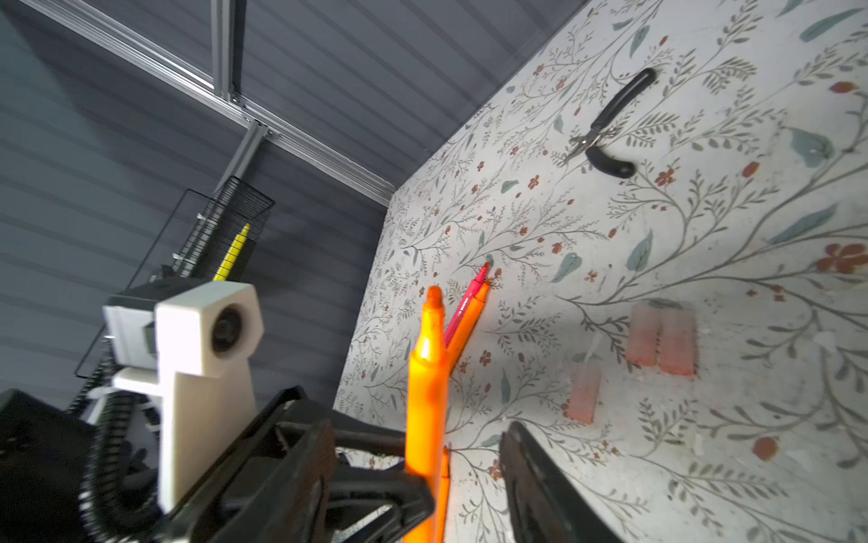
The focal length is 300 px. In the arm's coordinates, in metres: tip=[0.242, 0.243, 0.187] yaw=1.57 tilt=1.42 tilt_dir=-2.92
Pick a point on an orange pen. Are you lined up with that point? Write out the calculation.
Orange pen: at (429, 370)
Where the gripper would land if lowered vertically: (686, 511)
Offset right in the picture ≈ 0.006 m, after correcting for the viewing angle (in raw pixels, the point is left of the landing spot)
Offset up in the picture ≈ 0.019 m
Picture right, in the arm's axes = (cos(yaw), sin(yaw)) = (cos(1.57), sin(1.57)) = (0.001, 1.000)
Picture up, in the arm's axes = (-sin(yaw), cos(yaw)) = (-1.000, 0.001)
Move = offset right · picture right + offset up · picture up = 0.006 · (0.001, 1.000) + 0.019 · (-1.000, 0.001) = (-0.019, 0.006) m
Target = tip + move = (0.242, 0.243) + (-0.019, 0.006) = (0.223, 0.249) m
Length of the move = √((-0.019)² + 0.006²) = 0.01992 m
Lined up (within 0.02 m)? 0.01992 < 0.02, so yes
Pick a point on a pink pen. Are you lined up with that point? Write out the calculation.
Pink pen: at (477, 281)
Where the gripper would land if lowered vertically: (686, 511)
Offset right in the picture ≈ -0.091 m
Offset up in the picture ≈ 0.225 m
Picture right, in the arm's axes = (cos(yaw), sin(yaw)) = (cos(1.57), sin(1.57)) = (0.001, 1.000)
Picture up, in the arm's axes = (-sin(yaw), cos(yaw)) = (-1.000, 0.001)
Move = offset right · picture right + offset up · picture up = -0.091 · (0.001, 1.000) + 0.225 · (-1.000, 0.001) = (-0.225, -0.091) m
Target = tip + move = (0.242, 0.243) + (-0.225, -0.091) = (0.017, 0.152) m
Length of the move = √((-0.225)² + (-0.091)²) = 0.243 m
Lined up (within 0.02 m)? 0.243 ≥ 0.02, so no
